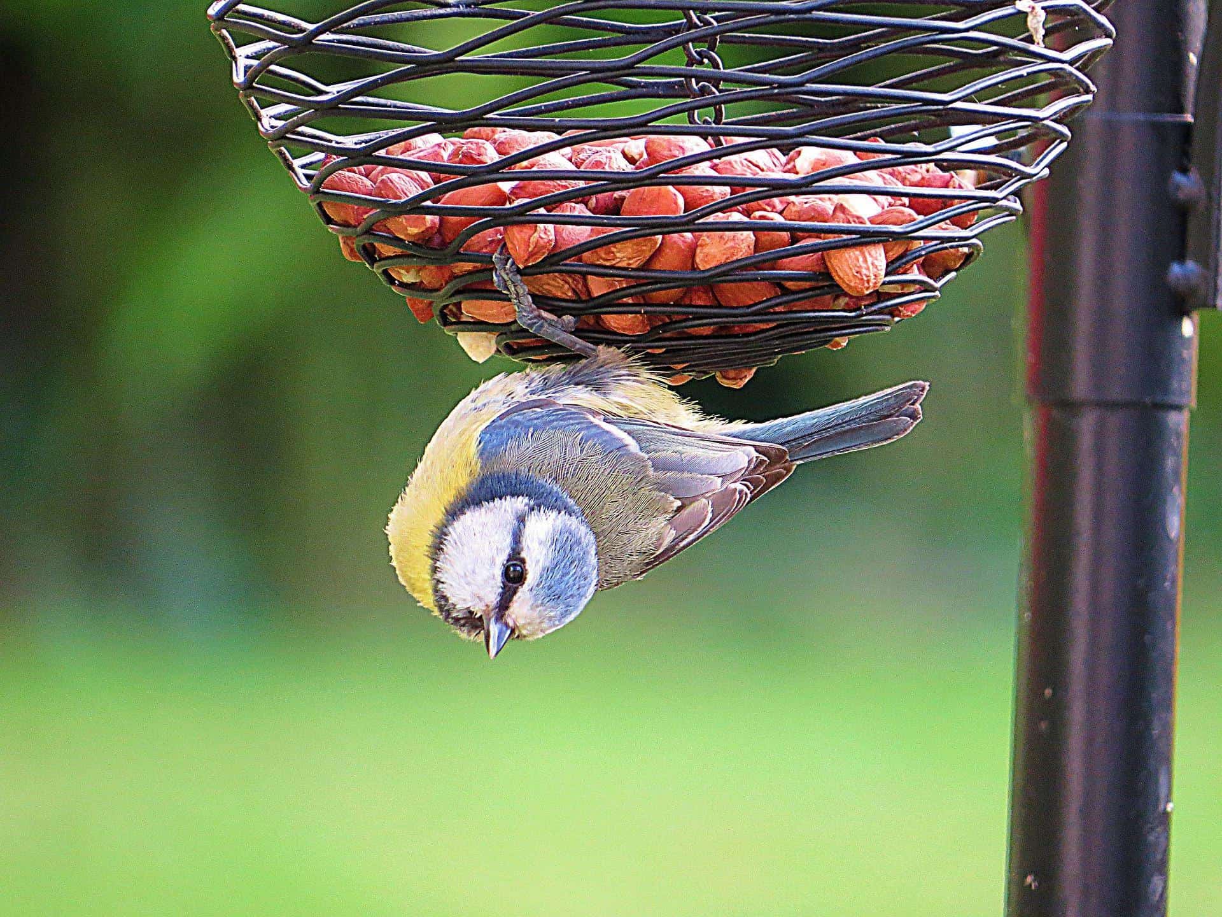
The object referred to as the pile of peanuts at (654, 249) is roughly 10 centimeters long.
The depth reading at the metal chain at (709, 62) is 38 centimeters.
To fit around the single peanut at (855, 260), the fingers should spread 1 centimeter.
